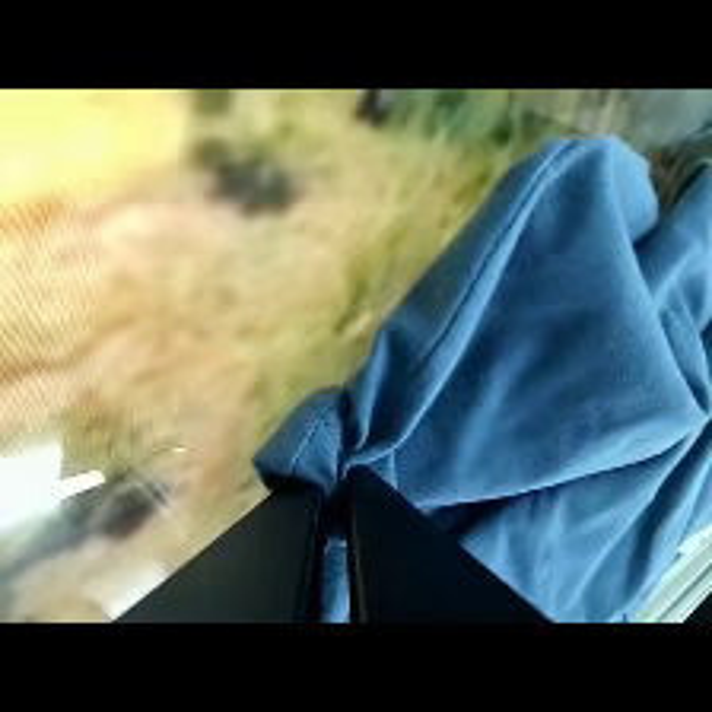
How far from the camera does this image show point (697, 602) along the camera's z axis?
28.01 inches
